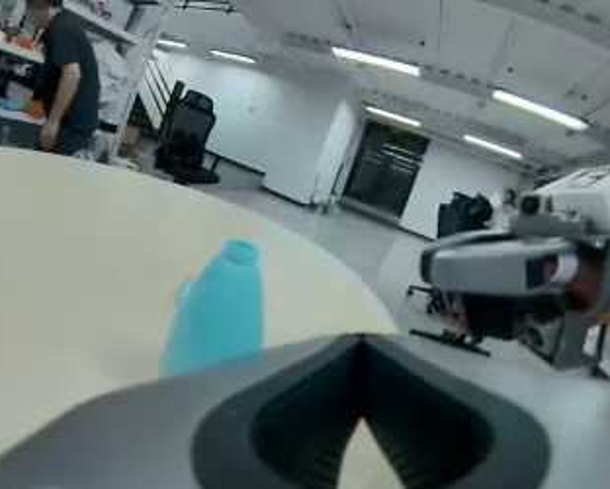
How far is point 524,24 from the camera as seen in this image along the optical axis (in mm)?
1743

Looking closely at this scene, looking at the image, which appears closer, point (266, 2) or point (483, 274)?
point (483, 274)

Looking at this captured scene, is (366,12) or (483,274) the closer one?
(483,274)

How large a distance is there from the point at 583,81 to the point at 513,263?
3.843m

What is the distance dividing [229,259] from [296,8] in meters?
4.372

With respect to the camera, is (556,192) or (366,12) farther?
(366,12)

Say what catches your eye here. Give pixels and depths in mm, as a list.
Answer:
- bottle [217, 304]: 216 mm

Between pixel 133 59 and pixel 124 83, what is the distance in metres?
0.361

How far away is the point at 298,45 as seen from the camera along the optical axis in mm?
4127

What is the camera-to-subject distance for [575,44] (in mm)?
1591

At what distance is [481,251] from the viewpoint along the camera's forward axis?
0.547 feet

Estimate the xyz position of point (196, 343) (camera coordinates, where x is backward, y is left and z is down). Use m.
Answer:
(-0.216, 0.080, 0.073)

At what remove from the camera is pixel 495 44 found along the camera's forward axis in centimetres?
225.7

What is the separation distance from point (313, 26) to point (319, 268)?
4322mm

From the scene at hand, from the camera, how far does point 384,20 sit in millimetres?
2777

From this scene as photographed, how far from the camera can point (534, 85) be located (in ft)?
8.674

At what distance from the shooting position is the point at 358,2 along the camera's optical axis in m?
2.603

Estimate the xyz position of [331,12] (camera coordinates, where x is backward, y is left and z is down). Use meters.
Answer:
(-3.023, -0.251, -2.930)
